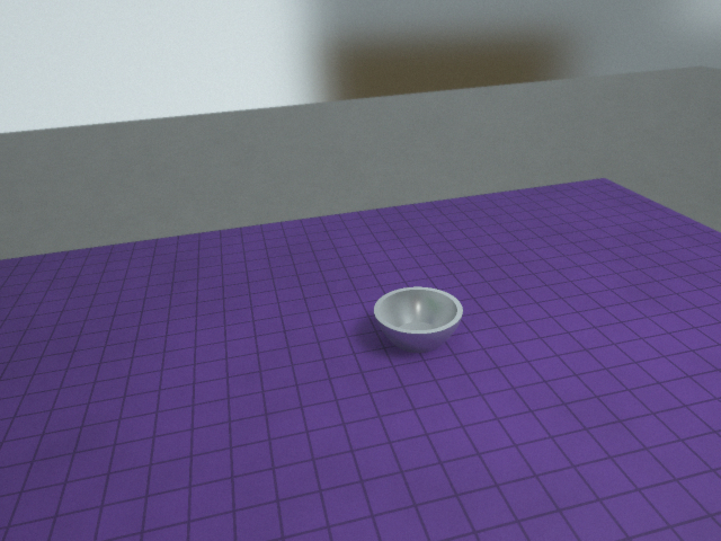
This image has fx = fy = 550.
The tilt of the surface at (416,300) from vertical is 22 degrees.
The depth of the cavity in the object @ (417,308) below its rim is 1.8 cm.
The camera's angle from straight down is 62 degrees.
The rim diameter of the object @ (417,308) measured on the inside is 4.6 cm.
